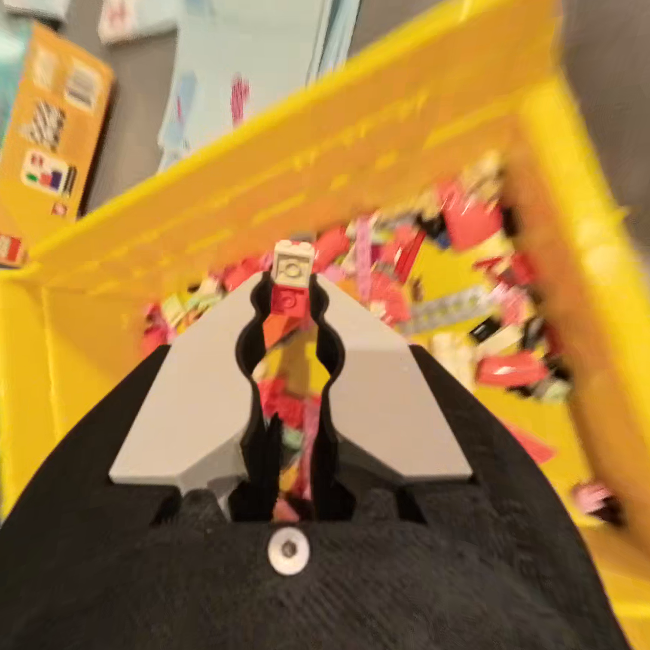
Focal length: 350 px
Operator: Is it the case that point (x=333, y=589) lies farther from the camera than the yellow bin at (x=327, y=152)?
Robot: no
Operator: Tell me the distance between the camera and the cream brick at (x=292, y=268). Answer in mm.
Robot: about 145 millimetres
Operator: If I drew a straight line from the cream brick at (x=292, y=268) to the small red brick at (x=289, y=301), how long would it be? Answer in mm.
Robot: about 15 millimetres
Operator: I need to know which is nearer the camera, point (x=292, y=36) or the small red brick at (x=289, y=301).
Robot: the small red brick at (x=289, y=301)
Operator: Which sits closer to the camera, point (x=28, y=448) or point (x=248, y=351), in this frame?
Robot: point (x=248, y=351)
